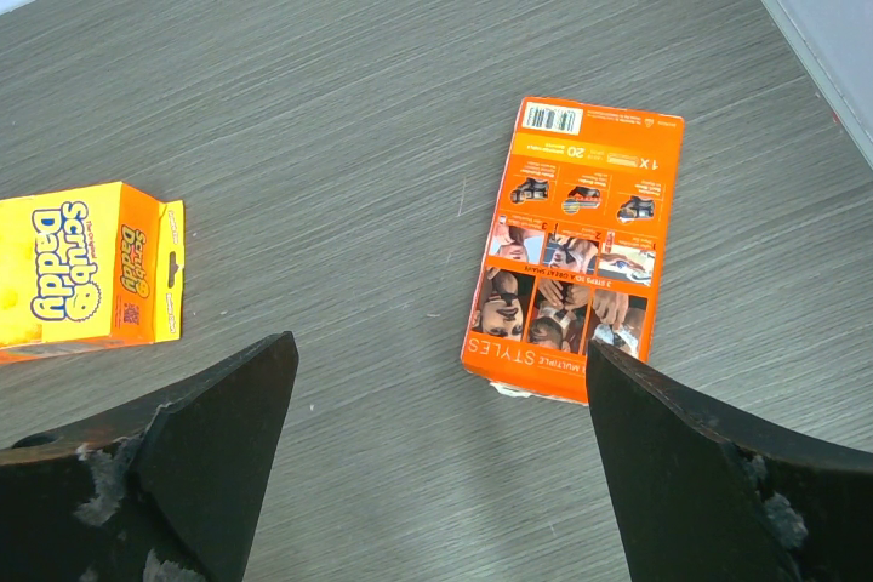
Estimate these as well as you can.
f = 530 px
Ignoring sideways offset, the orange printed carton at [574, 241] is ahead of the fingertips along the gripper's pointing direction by 13.7 centimeters.
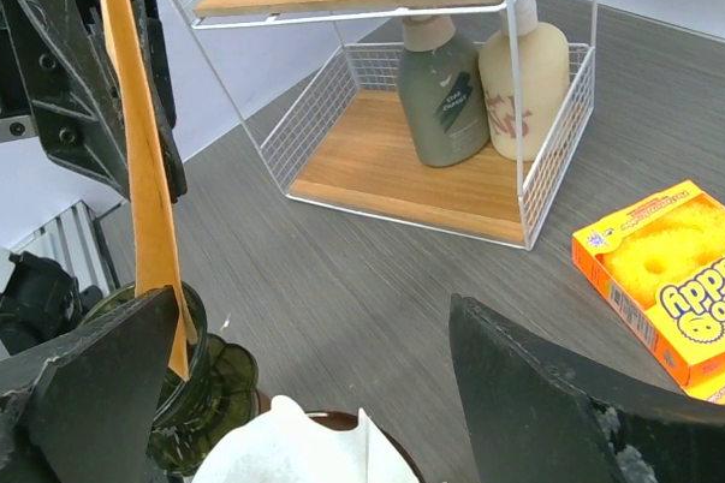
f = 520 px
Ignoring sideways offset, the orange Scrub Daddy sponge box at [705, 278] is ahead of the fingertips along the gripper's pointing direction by 13.4 centimeters.
